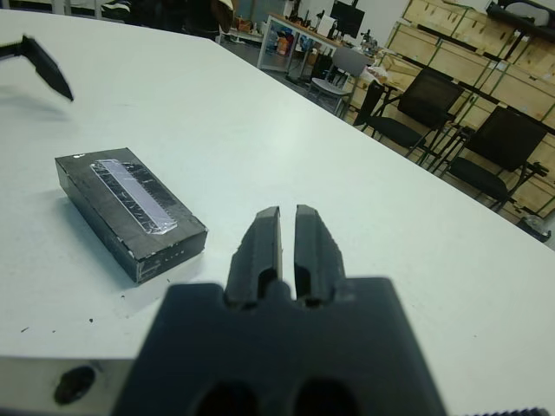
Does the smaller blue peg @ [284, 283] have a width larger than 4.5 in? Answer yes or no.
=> I can't spot any smaller blue peg.
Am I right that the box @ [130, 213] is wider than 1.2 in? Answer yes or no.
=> yes
